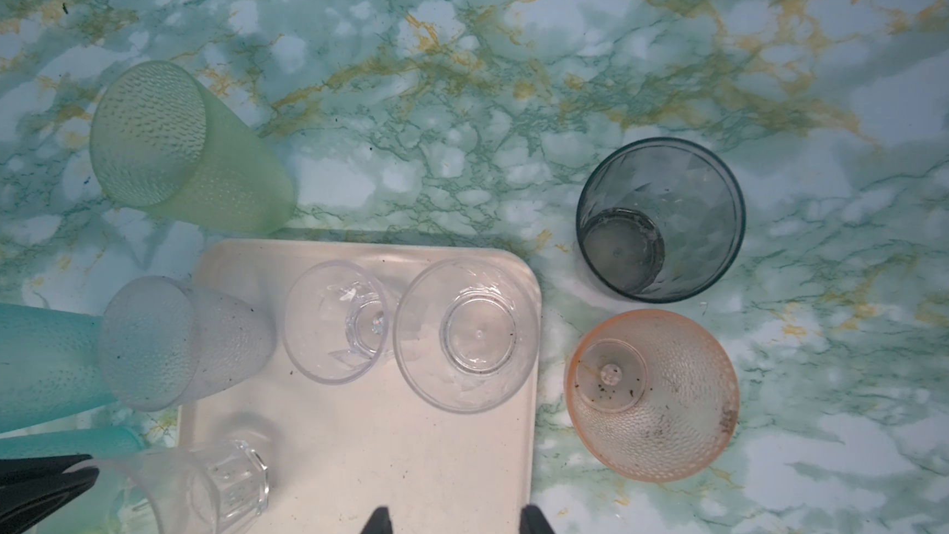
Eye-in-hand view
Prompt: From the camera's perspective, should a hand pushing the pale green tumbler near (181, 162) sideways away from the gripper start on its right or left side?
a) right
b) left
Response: a) right

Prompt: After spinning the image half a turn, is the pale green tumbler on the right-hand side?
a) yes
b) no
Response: a) yes

